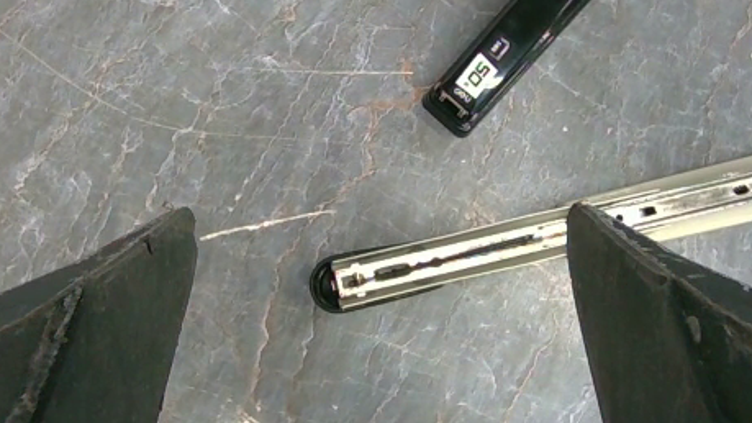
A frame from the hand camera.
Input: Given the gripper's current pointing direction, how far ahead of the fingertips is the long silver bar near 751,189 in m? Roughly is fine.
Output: 0.12 meters
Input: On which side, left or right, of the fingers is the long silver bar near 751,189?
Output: Right
